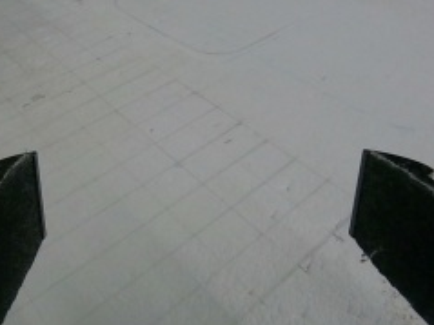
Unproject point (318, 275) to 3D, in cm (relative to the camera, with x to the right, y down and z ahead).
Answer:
(4.1, 4.6, 17.1)

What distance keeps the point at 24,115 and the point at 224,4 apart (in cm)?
19.5

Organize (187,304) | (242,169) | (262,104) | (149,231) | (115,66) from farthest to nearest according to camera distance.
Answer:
(115,66), (262,104), (242,169), (149,231), (187,304)

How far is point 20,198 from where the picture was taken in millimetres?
84

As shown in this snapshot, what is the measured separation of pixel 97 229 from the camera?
0.178 metres

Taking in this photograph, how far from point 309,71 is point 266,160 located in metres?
0.090

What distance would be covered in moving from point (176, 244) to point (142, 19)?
0.215 meters

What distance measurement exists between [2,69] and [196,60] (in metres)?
0.140

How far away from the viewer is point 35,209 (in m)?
0.093

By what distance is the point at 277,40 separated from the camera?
299mm

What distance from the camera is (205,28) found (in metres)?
0.310

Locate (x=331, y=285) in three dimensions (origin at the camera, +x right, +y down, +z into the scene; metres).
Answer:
(0.045, 0.050, 0.168)

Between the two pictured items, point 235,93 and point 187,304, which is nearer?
point 187,304

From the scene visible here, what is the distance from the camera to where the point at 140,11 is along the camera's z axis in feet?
1.074

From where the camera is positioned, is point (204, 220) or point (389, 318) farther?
point (204, 220)

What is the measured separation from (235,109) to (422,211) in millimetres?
166

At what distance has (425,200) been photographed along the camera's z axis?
0.276ft

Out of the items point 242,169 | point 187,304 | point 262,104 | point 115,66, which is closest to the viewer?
point 187,304

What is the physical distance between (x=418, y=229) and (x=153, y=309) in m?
0.105

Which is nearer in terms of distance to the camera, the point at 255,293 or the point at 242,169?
the point at 255,293

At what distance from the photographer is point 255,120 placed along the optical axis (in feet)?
0.775

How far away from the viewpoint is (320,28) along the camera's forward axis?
0.313m

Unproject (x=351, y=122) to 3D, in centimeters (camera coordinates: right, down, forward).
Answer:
(7.5, -2.3, 23.9)
